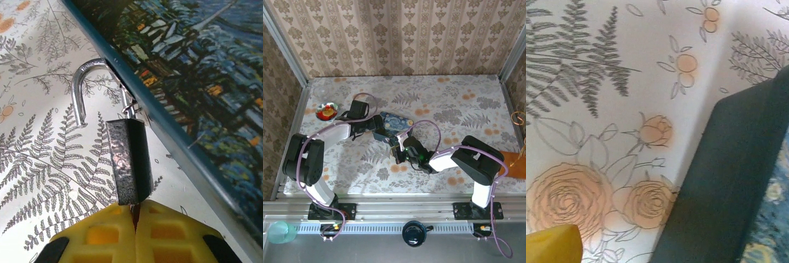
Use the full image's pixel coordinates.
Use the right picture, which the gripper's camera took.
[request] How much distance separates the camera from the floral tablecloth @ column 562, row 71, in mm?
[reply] Its depth is about 145mm.
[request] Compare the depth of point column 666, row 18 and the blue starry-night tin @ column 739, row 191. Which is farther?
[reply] Farther: point column 666, row 18
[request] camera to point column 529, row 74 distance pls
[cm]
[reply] Close to 14.1cm.
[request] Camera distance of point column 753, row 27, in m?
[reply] It's roughly 0.177m from the lens.
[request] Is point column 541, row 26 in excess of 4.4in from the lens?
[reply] Yes.
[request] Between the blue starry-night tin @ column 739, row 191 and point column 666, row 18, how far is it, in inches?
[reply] The distance is about 4.4in.
